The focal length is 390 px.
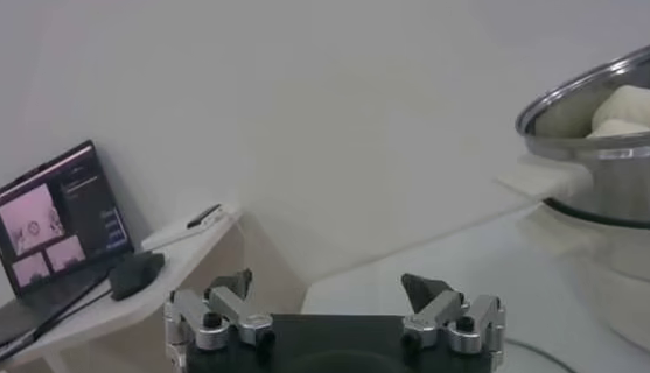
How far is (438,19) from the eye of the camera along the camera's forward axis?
62.7cm

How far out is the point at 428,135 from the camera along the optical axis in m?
0.68

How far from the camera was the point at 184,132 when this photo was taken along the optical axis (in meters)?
0.74

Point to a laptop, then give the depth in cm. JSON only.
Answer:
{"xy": [53, 217], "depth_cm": 81.0}

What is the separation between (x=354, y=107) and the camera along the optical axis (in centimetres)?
68.4

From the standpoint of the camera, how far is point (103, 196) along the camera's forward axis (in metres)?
0.78

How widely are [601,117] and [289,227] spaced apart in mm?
528

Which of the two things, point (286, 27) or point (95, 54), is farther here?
point (95, 54)

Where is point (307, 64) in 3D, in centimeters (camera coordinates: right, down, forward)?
(-3.2, -21.5, 67.5)

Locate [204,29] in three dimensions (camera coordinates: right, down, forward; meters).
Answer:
(-0.218, -0.283, 0.683)

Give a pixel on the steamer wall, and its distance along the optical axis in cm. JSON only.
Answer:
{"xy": [621, 160], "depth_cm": 27.7}

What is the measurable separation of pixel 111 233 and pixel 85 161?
0.16m

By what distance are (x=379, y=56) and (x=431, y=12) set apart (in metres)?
0.10

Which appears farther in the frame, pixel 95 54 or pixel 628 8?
pixel 95 54

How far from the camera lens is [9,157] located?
81.5 centimetres

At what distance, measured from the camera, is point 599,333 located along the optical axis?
1.306 ft

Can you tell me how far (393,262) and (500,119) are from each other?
311 mm

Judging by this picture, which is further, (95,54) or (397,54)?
(95,54)

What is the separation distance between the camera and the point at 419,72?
2.146 ft
